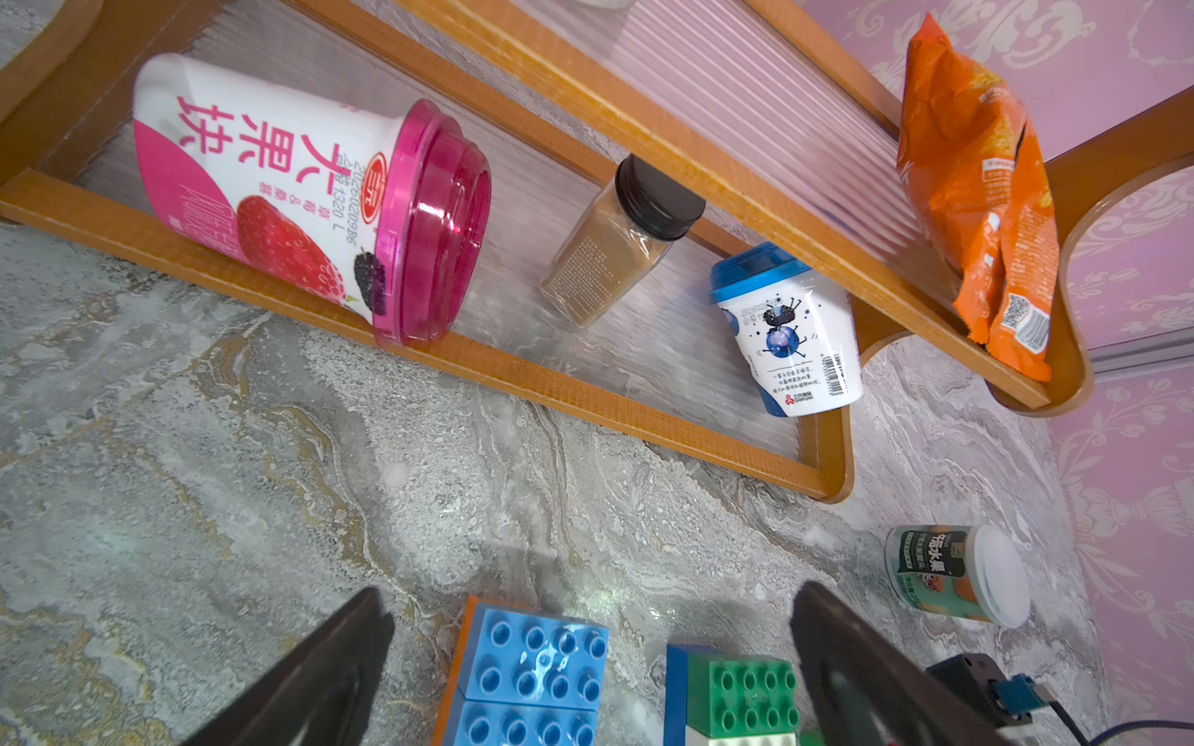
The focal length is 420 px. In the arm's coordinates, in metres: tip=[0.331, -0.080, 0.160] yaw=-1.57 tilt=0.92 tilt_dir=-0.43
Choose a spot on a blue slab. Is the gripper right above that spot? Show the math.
Blue slab: pixel (678, 651)
Where the gripper would land: (457, 561)
Error right in the image ~ 0.131 m
Error up in the image ~ -0.051 m
Image right, in the arm's axes = (cos(yaw), sin(yaw)) = (cos(-1.57), sin(-1.57)) = (0.001, -1.000)
Image up, in the arm's axes = (-sin(yaw), cos(yaw)) = (1.000, 0.001)
Move = error right * image right + error up * image up = 0.131 * (0.001, -1.000) + (-0.051) * (1.000, 0.001) = (-0.051, -0.131) m
New position = tip + move = (0.331, -0.080) + (-0.051, -0.131) = (0.280, -0.211) m
Length of the move = sqrt((-0.051)**2 + (-0.131)**2) = 0.141 m
Lined up (within 0.02 m)? 0.141 >= 0.02, so no
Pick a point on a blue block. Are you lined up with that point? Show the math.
Blue block: pixel (532, 659)
Where the gripper would land: (457, 561)
Error right in the image ~ 0.028 m
Error up in the image ~ -0.036 m
Image right, in the arm's axes = (cos(yaw), sin(yaw)) = (cos(-1.57), sin(-1.57)) = (0.001, -1.000)
Image up, in the arm's axes = (-sin(yaw), cos(yaw)) = (1.000, 0.001)
Move = error right * image right + error up * image up = 0.028 * (0.001, -1.000) + (-0.036) * (1.000, 0.001) = (-0.036, -0.028) m
New position = tip + move = (0.331, -0.080) + (-0.036, -0.028) = (0.295, -0.108) m
Length of the move = sqrt((-0.036)**2 + (-0.028)**2) = 0.046 m
Lined up (within 0.02 m)? 0.046 >= 0.02, so no
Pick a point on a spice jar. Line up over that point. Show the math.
Spice jar: pixel (644, 211)
Where the gripper would land: (457, 561)
Error right in the image ~ 0.043 m
Error up in the image ~ 0.139 m
Image right, in the arm's axes = (cos(yaw), sin(yaw)) = (cos(-1.57), sin(-1.57)) = (0.001, -1.000)
Image up, in the arm's axes = (-sin(yaw), cos(yaw)) = (1.000, 0.001)
Move = error right * image right + error up * image up = 0.043 * (0.001, -1.000) + 0.139 * (1.000, 0.001) = (0.139, -0.043) m
New position = tip + move = (0.331, -0.080) + (0.139, -0.043) = (0.470, -0.123) m
Length of the move = sqrt(0.139**2 + (-0.043)**2) = 0.145 m
Already lined up (within 0.02 m)? 0.145 >= 0.02, so no
